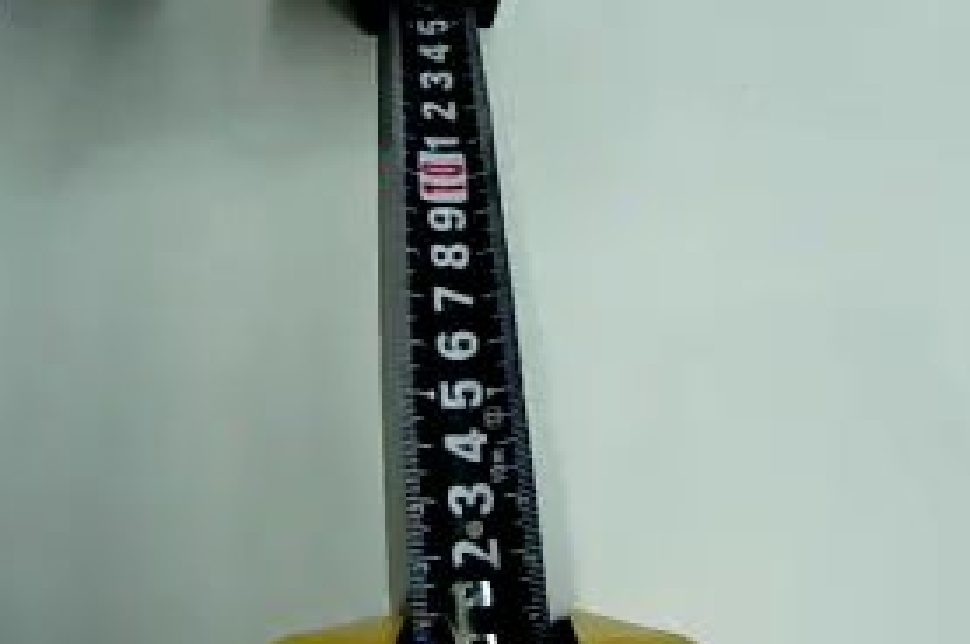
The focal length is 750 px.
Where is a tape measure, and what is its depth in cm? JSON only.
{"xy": [477, 603], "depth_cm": 11.5}
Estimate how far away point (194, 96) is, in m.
0.188
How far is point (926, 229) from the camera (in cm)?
16.2
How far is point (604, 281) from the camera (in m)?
0.158
